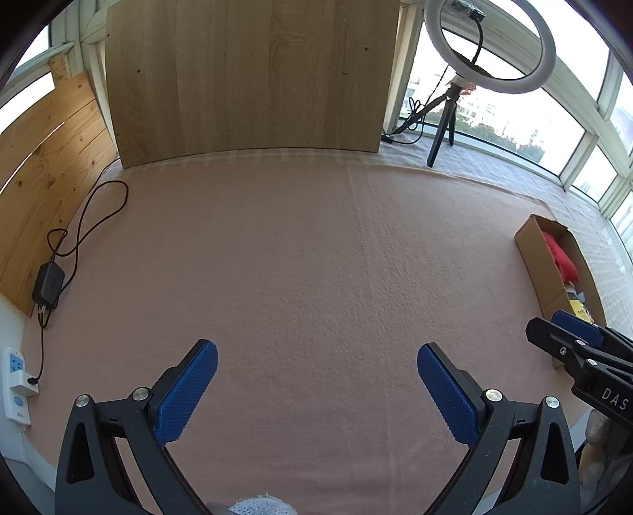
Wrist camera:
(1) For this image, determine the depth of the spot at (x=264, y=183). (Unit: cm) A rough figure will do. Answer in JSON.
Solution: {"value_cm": 35}
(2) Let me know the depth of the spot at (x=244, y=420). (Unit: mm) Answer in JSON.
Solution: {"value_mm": 183}
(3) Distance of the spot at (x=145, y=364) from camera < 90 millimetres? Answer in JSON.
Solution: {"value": false}
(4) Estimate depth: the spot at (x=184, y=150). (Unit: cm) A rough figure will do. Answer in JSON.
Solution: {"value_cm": 39}
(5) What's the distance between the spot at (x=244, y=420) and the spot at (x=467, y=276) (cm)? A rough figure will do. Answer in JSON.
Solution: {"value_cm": 32}
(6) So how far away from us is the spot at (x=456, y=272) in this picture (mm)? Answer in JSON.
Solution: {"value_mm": 289}
